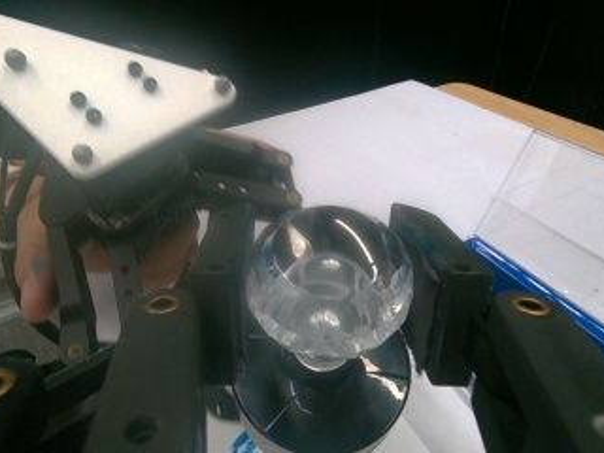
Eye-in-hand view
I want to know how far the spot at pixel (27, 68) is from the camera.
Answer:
Around 0.120m.
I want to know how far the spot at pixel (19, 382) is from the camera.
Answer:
Around 0.055m.
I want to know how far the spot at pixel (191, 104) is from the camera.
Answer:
Around 0.137m.
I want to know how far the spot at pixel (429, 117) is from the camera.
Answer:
Around 0.508m.
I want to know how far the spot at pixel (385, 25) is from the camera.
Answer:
Around 1.327m.
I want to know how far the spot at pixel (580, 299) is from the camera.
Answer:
Around 0.273m.
